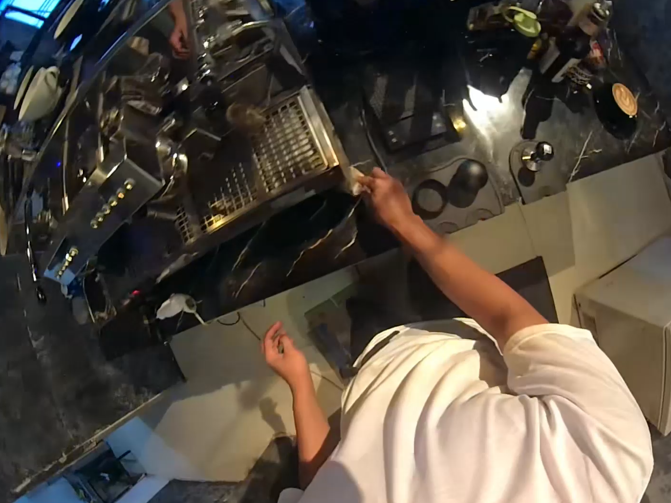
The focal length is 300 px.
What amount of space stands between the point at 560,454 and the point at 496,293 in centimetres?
26.9

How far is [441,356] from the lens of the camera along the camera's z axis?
363 mm

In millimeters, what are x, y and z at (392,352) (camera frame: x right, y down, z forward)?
(92, 166, 460)

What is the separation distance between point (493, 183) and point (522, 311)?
1.048 ft

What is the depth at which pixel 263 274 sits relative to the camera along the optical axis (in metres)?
0.683

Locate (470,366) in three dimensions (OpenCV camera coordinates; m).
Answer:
(0.177, 0.152, 0.339)

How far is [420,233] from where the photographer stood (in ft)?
1.572

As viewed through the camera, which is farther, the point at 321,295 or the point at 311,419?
the point at 321,295

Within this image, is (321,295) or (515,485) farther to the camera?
(321,295)

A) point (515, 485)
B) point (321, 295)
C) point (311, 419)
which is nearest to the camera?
point (515, 485)

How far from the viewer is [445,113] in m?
0.562

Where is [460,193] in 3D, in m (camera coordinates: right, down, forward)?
(0.253, -0.122, 0.557)

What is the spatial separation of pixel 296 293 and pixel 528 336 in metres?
1.463

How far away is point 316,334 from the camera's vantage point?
5.490 ft

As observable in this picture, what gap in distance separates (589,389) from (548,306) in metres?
1.501

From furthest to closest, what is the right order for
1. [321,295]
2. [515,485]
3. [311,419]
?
[321,295] → [311,419] → [515,485]

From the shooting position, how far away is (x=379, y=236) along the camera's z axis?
1.991 feet

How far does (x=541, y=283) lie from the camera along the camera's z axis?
131.7cm

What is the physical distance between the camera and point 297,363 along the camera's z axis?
0.518 metres

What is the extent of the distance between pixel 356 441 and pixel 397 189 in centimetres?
42.6

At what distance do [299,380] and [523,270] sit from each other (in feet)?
4.686

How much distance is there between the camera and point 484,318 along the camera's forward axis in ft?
1.232
